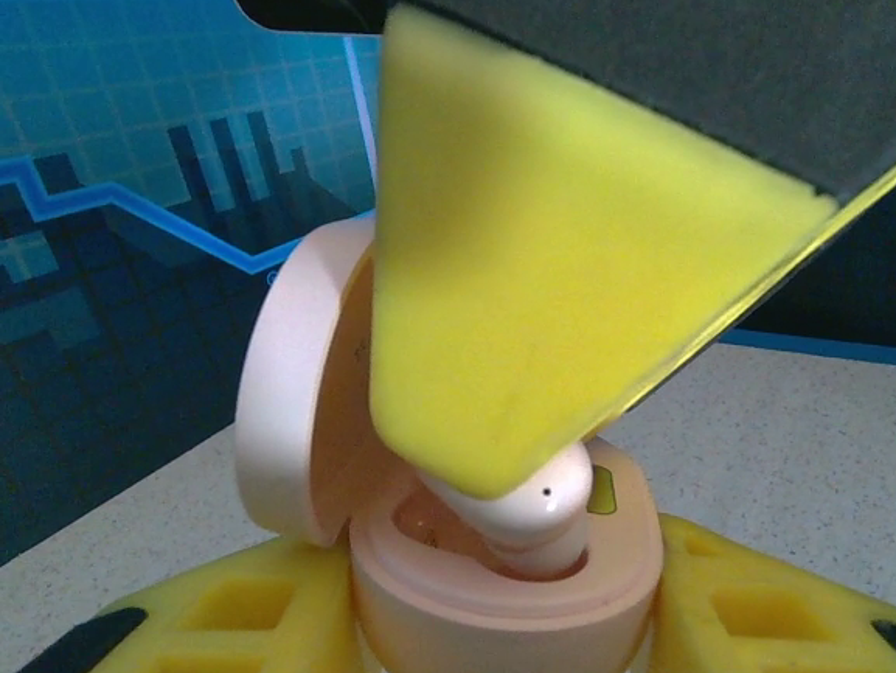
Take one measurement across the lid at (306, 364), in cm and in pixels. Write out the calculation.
Actual size: about 3.2 cm
Edge pixels: (295, 250), (325, 544)
Apparent size = sqrt((325 - 295)^2 + (544 - 250)^2) = 296 px
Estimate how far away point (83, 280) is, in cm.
51.0
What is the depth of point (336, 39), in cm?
69.1
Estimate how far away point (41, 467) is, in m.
0.497
